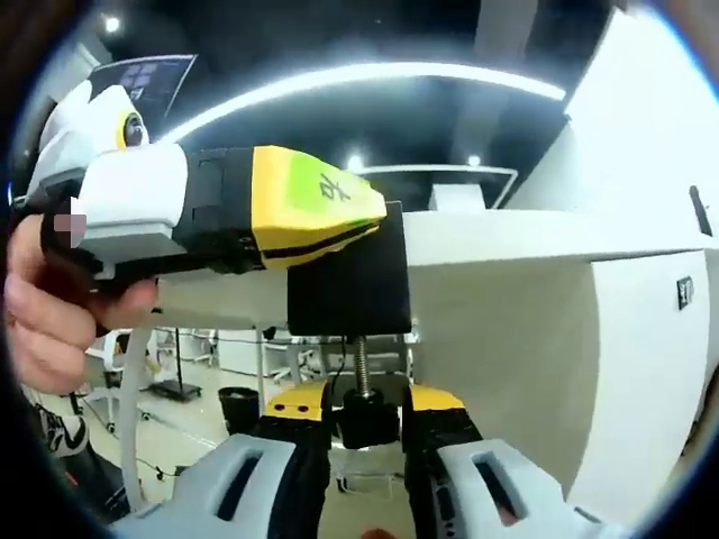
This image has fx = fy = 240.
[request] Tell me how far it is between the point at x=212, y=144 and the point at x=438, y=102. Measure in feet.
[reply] 9.5 ft
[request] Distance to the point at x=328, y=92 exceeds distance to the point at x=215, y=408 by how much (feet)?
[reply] 2.5 ft
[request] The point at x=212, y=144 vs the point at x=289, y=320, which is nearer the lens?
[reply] The point at x=289, y=320
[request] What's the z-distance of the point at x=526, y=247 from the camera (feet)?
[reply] 0.3 ft
